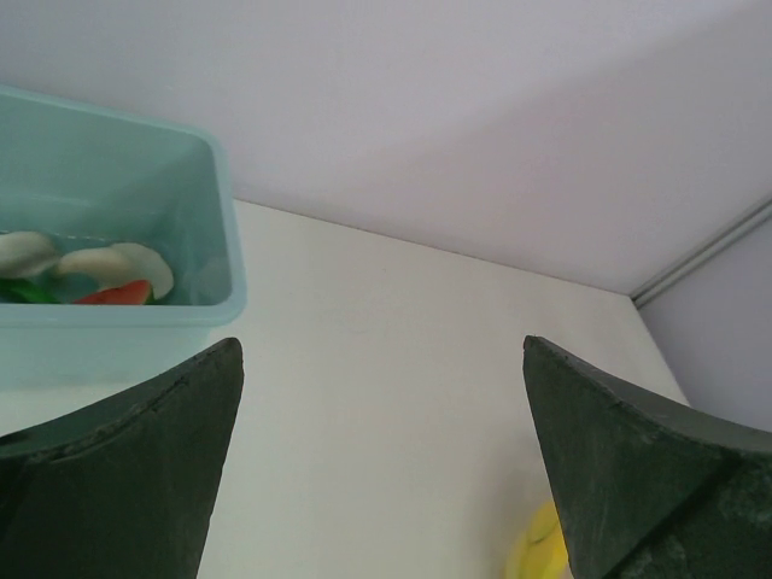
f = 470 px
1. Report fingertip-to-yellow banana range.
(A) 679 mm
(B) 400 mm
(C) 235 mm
B
